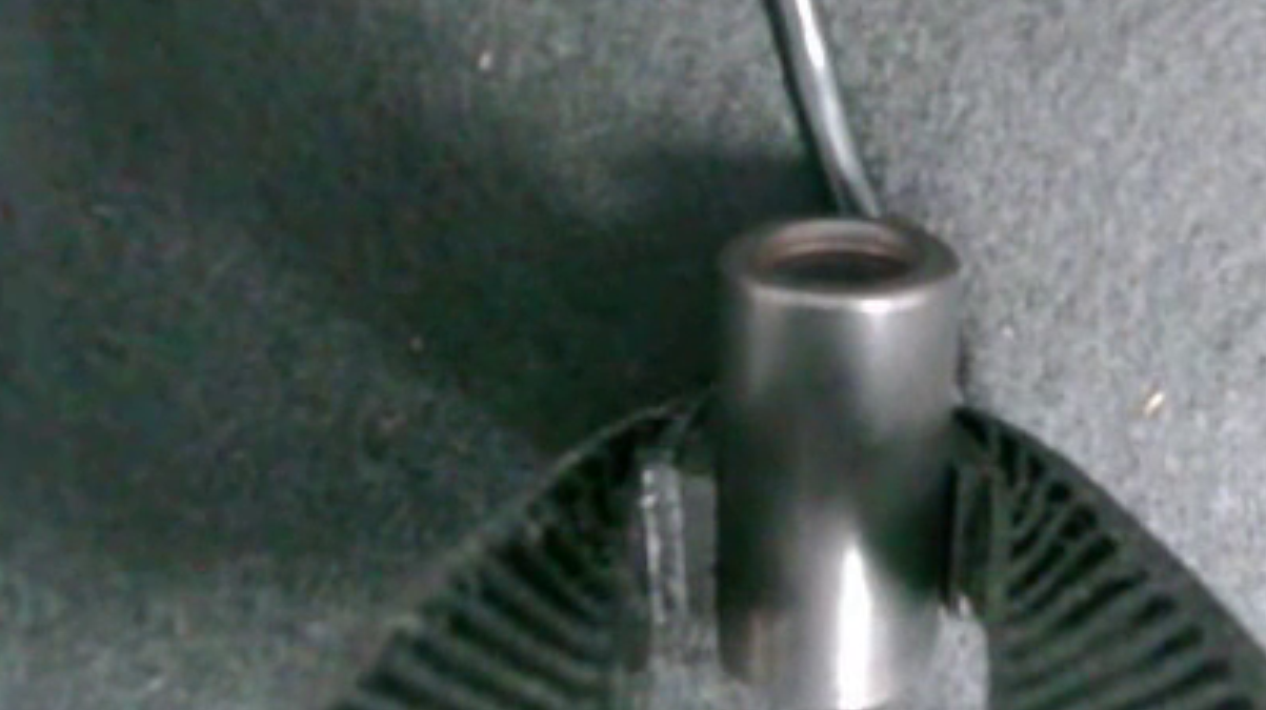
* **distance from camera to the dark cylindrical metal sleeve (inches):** 4.0
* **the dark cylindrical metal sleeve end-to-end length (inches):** 1.5
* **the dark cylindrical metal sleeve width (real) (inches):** 0.7
